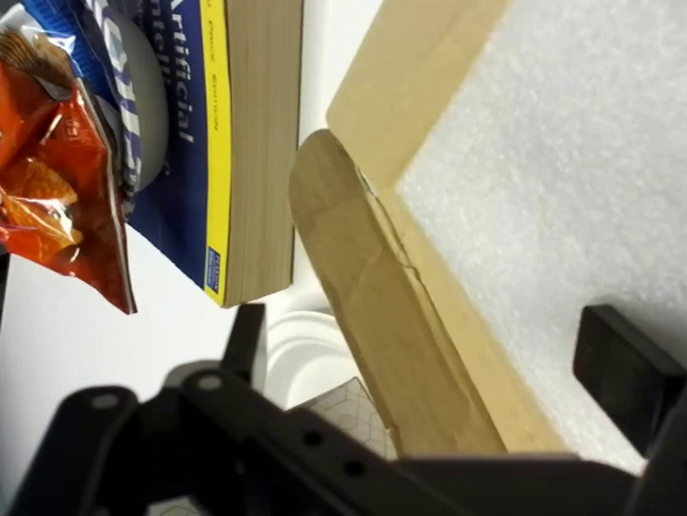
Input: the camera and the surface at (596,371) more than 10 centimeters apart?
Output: yes
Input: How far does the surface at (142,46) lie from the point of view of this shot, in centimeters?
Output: around 30.9 centimeters
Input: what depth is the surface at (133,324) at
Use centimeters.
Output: around 62.7 centimeters
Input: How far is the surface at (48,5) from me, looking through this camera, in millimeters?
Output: around 297 millimeters
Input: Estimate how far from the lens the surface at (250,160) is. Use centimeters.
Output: around 30.3 centimeters
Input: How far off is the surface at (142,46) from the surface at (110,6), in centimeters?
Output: around 2.4 centimeters
